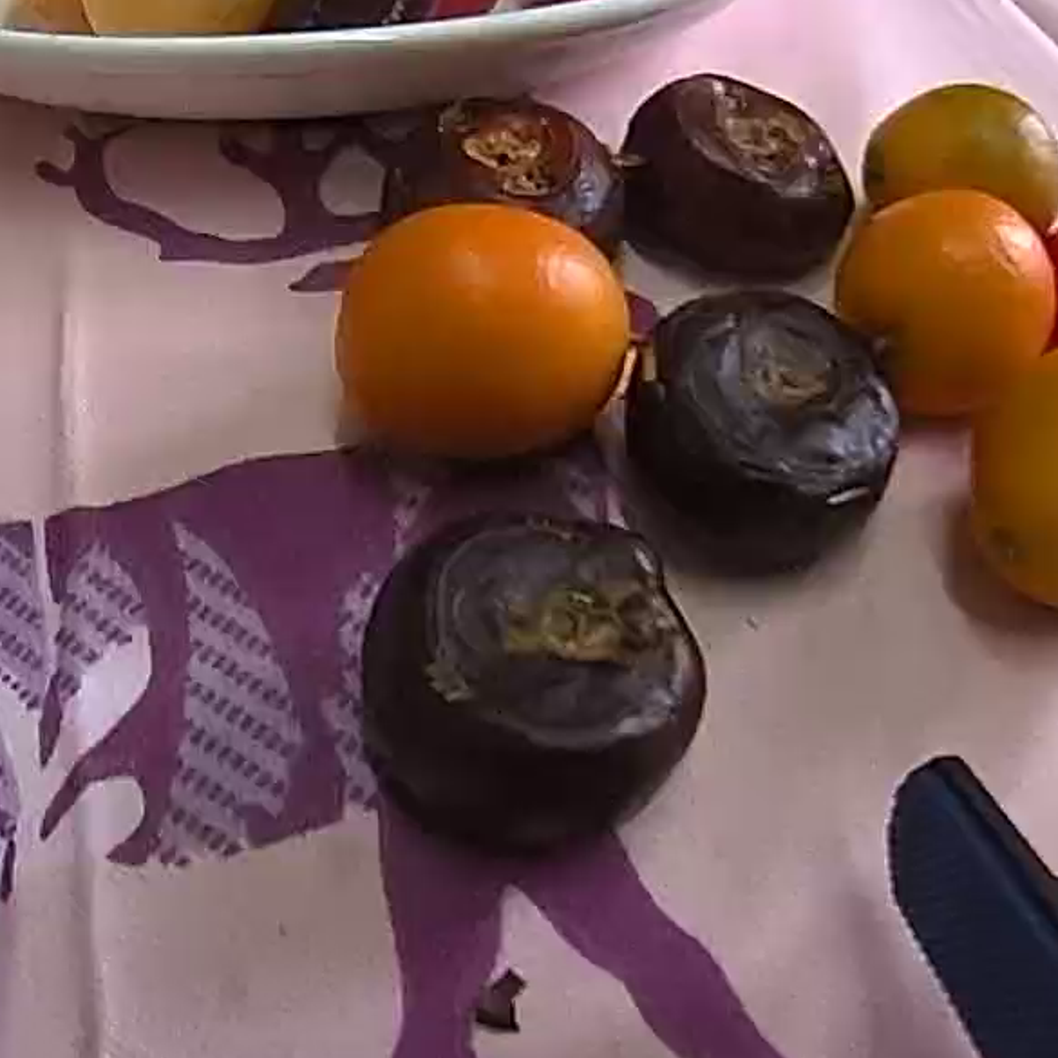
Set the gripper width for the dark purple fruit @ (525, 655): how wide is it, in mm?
39 mm wide.
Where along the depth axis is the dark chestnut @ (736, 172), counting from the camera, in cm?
About 17.6 cm from the camera.
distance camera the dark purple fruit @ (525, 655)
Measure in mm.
It's roughly 120 mm from the lens.
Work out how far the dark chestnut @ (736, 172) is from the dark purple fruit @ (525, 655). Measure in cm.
Looks like 9.8 cm.
